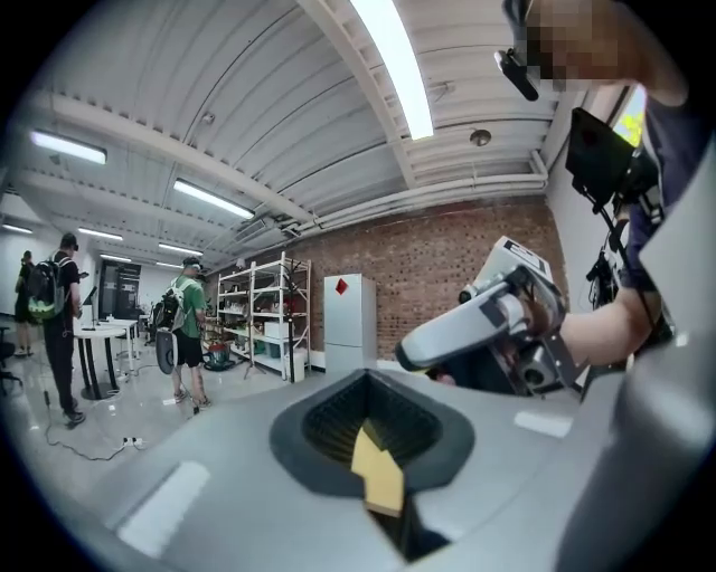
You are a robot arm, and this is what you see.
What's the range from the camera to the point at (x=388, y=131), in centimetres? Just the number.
119
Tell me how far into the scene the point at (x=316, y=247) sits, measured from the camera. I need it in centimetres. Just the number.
306
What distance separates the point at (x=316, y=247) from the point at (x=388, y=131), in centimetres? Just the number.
226
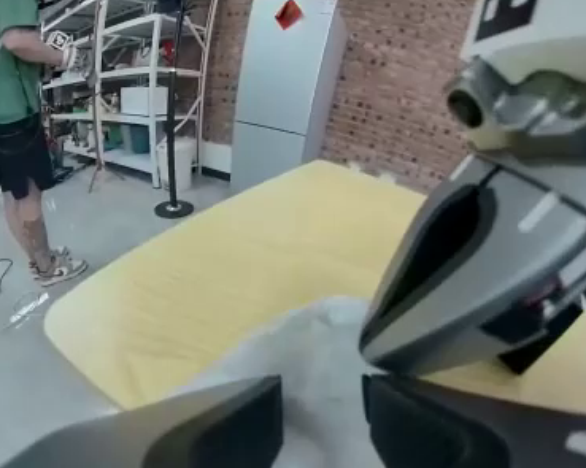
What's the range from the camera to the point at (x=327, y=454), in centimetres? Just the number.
8
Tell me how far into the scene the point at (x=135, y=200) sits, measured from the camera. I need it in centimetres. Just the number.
180
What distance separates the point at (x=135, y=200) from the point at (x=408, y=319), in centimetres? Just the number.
219
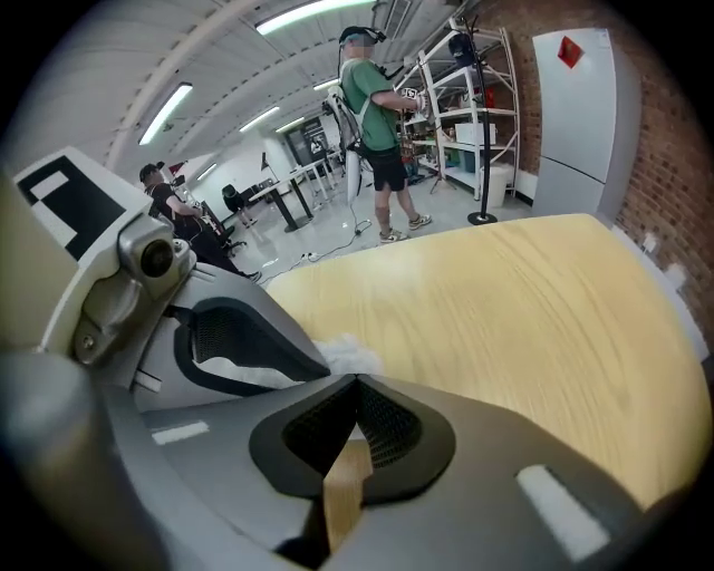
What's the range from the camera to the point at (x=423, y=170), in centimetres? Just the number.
274
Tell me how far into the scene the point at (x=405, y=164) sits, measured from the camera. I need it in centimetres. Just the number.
230
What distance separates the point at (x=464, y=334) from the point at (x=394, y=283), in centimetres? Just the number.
9
